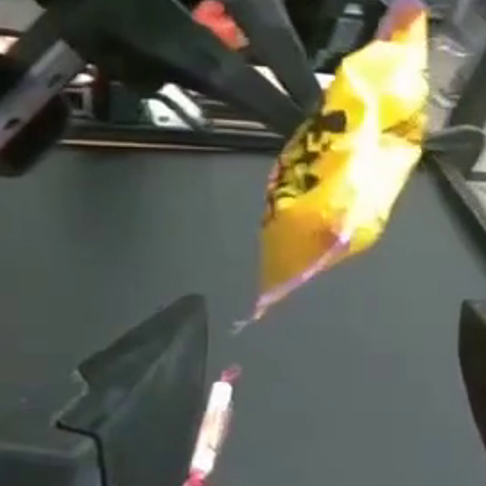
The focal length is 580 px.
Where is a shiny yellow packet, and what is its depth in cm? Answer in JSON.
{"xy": [352, 153], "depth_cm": 11.3}
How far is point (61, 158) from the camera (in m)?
0.53
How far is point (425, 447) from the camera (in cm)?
41.3
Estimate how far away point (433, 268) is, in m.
0.56
